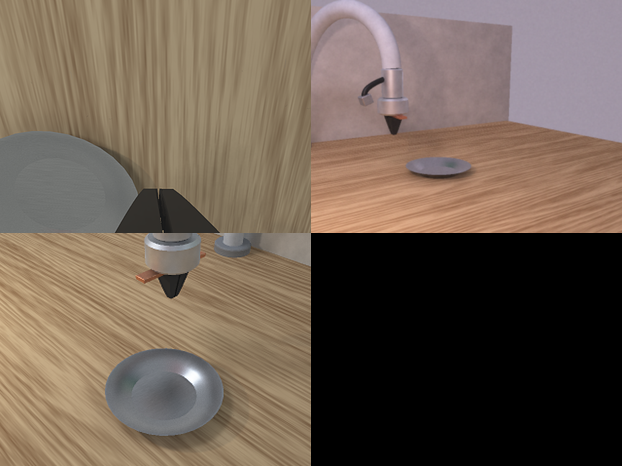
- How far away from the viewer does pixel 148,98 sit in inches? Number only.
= 7.1
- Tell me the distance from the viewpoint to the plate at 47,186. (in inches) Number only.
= 7.9
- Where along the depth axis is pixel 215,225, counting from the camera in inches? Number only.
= 9.5
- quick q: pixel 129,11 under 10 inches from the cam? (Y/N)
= Y
